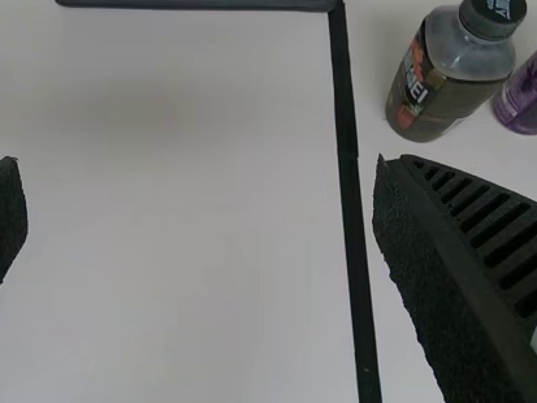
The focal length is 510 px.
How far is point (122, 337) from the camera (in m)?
0.404
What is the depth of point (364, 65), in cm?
52.0
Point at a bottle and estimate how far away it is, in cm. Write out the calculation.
Position in the image: (459, 60)
Edge pixels: (415, 39), (501, 84)
Size in pixels = √((501 − 415)² + (84 − 39)²) = 97 px
True size ≈ 7.2 cm
Distance from the camera = focal length × true size ÷ size in pixels = 510 × 7.2 ÷ 97 = 37.9 cm
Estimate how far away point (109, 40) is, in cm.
52.5
